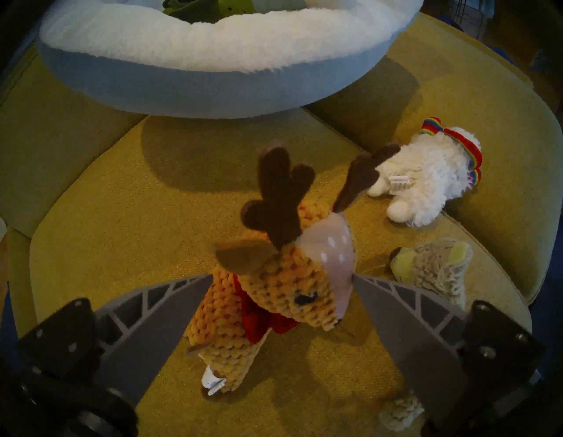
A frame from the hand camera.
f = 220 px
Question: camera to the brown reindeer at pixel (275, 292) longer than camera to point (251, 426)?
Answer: no

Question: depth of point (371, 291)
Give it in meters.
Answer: Roughly 0.090 m from the viewpoint.

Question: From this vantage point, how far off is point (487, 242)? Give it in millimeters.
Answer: Estimated at 239 mm.

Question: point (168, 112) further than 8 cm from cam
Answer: yes

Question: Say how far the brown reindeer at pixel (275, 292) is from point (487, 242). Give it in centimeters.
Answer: Straight line: 31.0 cm.

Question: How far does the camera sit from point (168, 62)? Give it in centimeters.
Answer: Depth: 13.6 cm.

